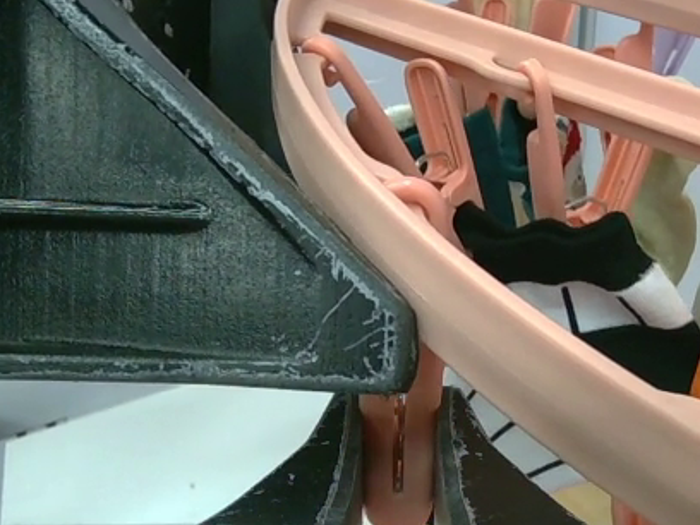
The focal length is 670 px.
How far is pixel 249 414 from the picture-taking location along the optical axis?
0.683m

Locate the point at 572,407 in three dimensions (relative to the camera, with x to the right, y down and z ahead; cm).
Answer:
(3.2, 2.1, 9.3)

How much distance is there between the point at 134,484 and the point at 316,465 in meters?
0.593

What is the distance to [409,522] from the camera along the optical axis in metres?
0.123

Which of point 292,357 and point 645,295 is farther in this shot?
point 645,295

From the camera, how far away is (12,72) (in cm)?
10.2

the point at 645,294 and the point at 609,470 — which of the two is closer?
the point at 609,470

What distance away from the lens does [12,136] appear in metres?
0.101

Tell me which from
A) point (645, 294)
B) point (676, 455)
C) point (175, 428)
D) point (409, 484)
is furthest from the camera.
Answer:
point (175, 428)

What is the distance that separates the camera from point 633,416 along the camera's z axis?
8.9 cm

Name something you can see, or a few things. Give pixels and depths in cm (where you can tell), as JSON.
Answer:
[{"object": "hanger", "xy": [594, 395]}, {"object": "pink peg", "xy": [397, 465], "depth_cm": 12.2}]

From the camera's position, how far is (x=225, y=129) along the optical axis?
3.86 inches

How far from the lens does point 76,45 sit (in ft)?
0.327

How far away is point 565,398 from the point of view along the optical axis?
94mm

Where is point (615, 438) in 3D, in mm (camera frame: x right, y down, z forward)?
(38, 25, 91)

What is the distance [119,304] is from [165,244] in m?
0.011

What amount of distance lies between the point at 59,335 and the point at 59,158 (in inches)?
0.97
